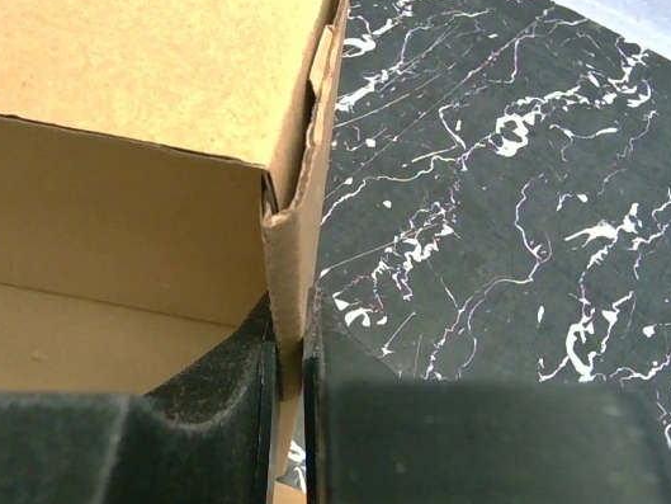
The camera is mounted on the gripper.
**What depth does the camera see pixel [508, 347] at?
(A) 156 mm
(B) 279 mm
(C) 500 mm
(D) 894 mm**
(B)

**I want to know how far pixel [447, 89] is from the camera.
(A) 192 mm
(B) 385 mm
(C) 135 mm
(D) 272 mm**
(B)

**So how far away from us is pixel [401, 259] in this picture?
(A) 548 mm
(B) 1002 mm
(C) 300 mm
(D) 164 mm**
(C)

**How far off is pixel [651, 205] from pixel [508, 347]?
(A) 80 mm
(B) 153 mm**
(B)

